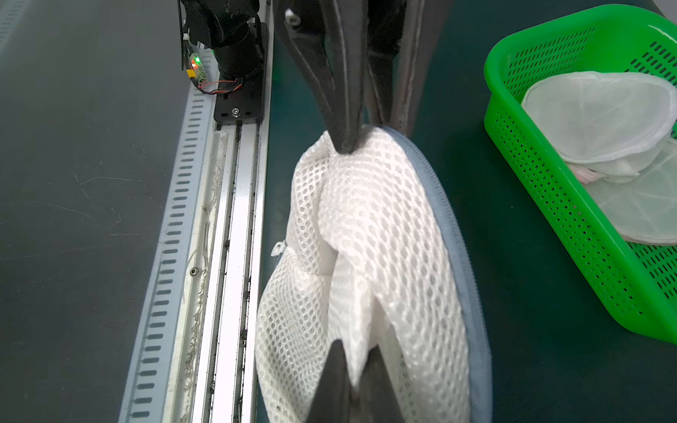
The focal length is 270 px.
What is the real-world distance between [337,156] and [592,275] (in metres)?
0.349

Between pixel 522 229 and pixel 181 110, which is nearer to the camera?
pixel 522 229

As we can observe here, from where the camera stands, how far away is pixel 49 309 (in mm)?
324

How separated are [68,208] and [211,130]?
20.5cm

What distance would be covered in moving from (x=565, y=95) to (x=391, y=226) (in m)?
0.441

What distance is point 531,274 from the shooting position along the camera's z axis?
0.320 metres

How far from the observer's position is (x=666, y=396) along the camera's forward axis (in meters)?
0.269

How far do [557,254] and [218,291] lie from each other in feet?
1.374

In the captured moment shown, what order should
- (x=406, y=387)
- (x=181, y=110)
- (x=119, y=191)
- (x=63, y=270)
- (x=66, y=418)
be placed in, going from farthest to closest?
(x=181, y=110) > (x=119, y=191) > (x=63, y=270) > (x=66, y=418) > (x=406, y=387)

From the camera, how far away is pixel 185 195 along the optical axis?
377mm

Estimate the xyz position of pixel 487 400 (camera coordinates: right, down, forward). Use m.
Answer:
(0.051, 0.059, 0.089)

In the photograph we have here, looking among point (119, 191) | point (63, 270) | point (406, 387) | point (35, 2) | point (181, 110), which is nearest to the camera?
point (406, 387)

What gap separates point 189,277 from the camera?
333 mm

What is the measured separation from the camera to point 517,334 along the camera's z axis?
0.973 feet

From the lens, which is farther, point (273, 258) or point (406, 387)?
point (273, 258)

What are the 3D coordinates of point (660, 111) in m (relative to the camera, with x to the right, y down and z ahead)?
(0.377, -0.110, 0.292)

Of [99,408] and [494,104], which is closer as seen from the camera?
[99,408]

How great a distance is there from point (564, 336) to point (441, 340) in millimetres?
315

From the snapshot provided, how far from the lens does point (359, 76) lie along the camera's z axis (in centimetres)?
10.2

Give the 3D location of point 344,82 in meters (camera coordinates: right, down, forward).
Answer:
(0.003, -0.047, 0.103)

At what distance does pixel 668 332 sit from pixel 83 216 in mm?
646

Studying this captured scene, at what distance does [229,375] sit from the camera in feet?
0.965

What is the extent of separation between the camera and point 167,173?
1.287ft
